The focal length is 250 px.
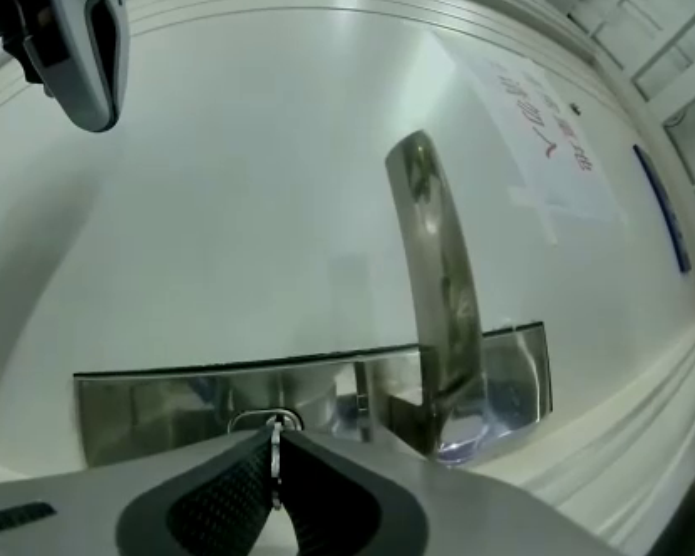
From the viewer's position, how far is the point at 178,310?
130mm

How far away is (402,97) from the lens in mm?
225

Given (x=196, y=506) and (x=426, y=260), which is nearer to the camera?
(x=196, y=506)

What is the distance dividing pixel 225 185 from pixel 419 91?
0.213 metres

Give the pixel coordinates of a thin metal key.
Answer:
(275, 458)

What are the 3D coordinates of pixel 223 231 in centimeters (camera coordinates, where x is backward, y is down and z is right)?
(-15.1, -3.2, -7.8)

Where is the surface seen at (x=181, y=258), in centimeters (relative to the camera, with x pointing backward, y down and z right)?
(-13.9, -1.5, -10.4)

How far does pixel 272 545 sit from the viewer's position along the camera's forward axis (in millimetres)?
87

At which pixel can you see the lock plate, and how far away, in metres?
(161, 411), 0.104 metres

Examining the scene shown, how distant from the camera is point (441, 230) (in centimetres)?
9.8

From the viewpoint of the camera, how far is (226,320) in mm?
136

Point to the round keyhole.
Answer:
[272, 424]

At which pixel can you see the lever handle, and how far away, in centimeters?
[436, 277], 9.7 centimeters

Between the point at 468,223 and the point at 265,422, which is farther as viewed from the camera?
the point at 468,223

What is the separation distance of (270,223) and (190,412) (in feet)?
0.416

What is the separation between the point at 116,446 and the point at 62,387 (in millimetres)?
62

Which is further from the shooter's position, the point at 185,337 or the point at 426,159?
the point at 185,337

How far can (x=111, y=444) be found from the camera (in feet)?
0.293

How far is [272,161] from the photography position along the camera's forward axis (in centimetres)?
17.3

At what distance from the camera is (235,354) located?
0.131 meters

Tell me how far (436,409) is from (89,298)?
0.212m
